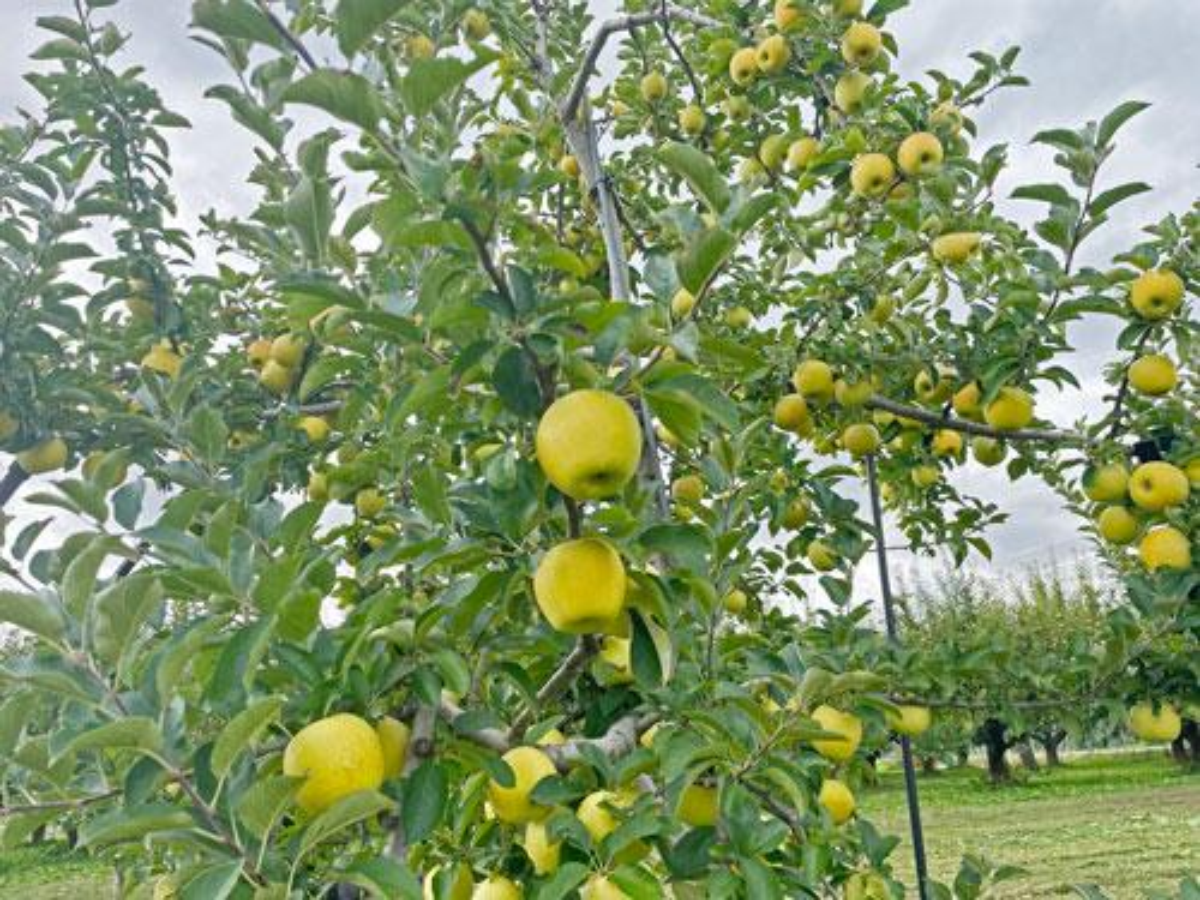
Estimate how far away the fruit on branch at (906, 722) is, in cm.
189.2
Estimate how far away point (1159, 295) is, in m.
1.830
